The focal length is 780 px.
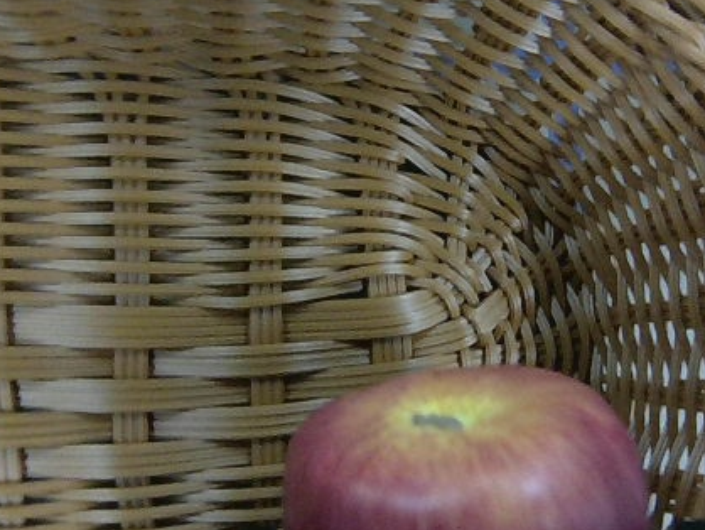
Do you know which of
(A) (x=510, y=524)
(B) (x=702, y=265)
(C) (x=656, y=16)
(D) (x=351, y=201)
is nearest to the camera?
(A) (x=510, y=524)

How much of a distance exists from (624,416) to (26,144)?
17.3cm

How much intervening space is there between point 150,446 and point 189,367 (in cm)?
2.2

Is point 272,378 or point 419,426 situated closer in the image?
point 419,426

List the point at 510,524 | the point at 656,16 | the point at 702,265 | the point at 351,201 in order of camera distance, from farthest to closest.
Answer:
the point at 351,201 → the point at 702,265 → the point at 656,16 → the point at 510,524

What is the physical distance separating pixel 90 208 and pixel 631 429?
155 millimetres

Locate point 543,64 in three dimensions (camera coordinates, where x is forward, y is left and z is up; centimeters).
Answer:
(19.2, -4.7, 5.0)

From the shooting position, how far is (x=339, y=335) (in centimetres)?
21.0

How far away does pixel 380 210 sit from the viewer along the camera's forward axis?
0.213m

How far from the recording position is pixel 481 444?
15.0cm

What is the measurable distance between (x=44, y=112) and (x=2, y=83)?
1.4 cm

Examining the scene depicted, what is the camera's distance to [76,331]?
20.1 cm

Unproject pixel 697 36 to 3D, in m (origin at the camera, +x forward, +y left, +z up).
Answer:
(0.164, -0.074, 0.049)

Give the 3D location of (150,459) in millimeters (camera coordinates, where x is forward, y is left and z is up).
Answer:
(202, 50, -49)

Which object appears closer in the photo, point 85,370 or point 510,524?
point 510,524

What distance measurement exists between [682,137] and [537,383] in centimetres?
6.9

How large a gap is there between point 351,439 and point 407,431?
0.037 feet

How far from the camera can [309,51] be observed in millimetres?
208

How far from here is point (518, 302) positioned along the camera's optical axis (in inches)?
8.62

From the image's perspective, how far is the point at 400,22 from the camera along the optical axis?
196mm

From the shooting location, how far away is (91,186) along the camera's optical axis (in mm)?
204

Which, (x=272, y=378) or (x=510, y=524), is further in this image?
(x=272, y=378)

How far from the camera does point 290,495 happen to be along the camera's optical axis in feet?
0.521
